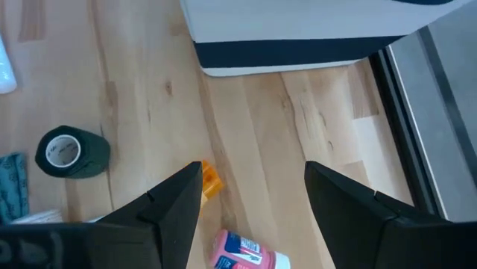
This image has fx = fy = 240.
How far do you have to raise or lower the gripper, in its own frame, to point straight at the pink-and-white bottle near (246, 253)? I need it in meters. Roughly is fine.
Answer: Down 0.14 m.
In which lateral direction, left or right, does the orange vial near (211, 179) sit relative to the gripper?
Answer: Left.
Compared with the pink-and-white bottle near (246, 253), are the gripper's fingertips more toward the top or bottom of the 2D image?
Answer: Top.
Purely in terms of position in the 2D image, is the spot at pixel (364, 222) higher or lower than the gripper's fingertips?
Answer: Lower.
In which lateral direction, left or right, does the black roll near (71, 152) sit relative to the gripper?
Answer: Left.
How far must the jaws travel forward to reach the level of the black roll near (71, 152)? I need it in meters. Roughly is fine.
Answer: Approx. 0.12 m.
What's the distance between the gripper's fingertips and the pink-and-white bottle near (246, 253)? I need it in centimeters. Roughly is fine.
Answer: Approx. 16 cm.
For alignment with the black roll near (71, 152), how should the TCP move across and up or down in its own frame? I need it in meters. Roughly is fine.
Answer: Left 0.17 m / down 0.04 m.
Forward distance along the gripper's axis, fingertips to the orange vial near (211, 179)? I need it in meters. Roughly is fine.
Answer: Approx. 0.13 m.
